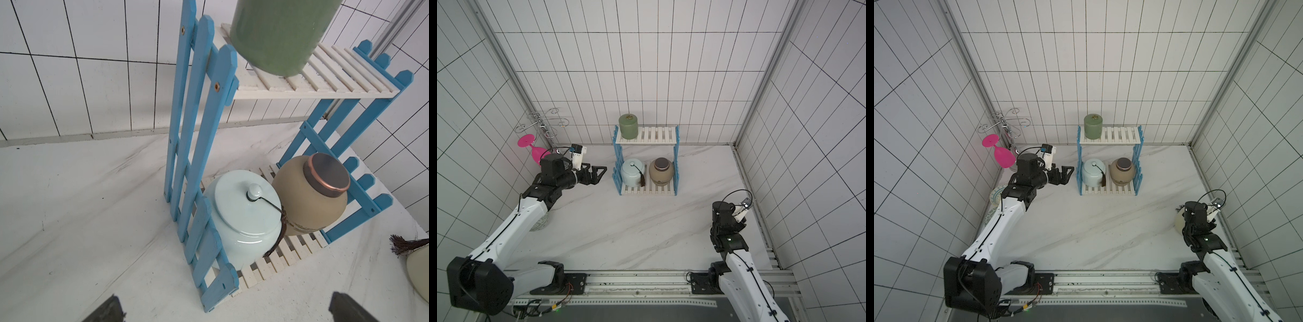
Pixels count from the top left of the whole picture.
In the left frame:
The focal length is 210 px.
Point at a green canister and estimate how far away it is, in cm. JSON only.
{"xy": [279, 31], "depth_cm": 16.1}
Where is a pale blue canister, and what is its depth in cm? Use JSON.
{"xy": [240, 219], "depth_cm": 25.8}
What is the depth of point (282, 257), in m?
0.401
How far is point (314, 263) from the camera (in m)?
0.421
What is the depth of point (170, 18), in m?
0.354
